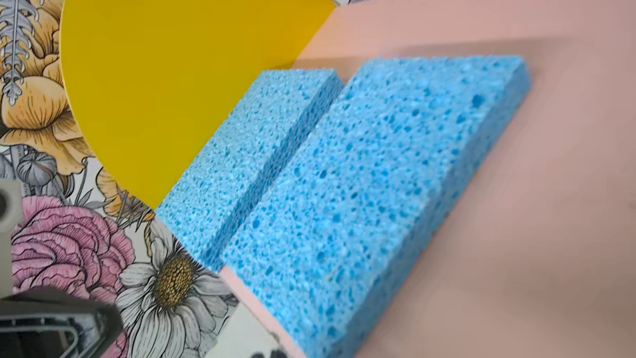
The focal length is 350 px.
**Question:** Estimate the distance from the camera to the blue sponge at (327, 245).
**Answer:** 12.8 cm.

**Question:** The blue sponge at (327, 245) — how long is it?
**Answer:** 11.7 cm.

